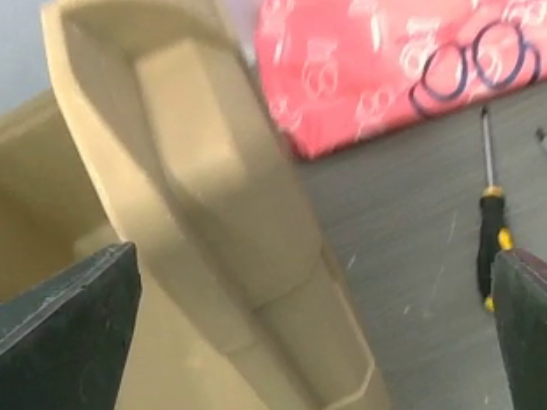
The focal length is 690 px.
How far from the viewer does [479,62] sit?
1.979ft

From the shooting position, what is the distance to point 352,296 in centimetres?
58.3

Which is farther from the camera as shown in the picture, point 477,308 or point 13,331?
point 477,308

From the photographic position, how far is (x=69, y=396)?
0.12 meters

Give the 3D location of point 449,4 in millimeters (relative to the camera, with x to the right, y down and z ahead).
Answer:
(173, -197, 660)

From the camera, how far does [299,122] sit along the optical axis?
674 mm

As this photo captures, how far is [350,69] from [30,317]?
0.60m

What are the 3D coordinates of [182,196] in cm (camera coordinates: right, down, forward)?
(-2.6, -0.3, 20.4)

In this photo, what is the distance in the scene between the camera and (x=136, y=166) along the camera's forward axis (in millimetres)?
189

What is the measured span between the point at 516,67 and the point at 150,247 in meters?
0.49

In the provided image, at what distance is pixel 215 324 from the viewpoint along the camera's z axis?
219mm

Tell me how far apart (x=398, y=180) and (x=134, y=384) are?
0.987 ft

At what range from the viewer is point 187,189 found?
0.20 m

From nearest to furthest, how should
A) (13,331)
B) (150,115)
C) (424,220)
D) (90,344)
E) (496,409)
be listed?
(13,331) < (90,344) < (150,115) < (496,409) < (424,220)

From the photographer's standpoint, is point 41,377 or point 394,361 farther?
point 394,361

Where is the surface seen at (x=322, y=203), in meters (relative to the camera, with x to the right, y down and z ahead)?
(0.047, -0.002, 0.650)

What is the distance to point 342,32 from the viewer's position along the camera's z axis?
0.70 metres

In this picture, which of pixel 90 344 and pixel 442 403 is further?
pixel 442 403

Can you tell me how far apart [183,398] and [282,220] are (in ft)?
1.38

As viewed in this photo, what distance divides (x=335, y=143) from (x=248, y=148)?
0.45m

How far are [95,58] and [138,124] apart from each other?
2.8 centimetres

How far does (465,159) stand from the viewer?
1.961ft

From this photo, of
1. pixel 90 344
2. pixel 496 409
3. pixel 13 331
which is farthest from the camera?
pixel 496 409
